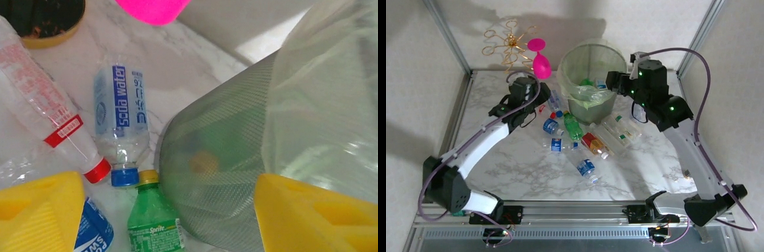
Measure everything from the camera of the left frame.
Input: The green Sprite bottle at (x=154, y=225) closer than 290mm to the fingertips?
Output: yep
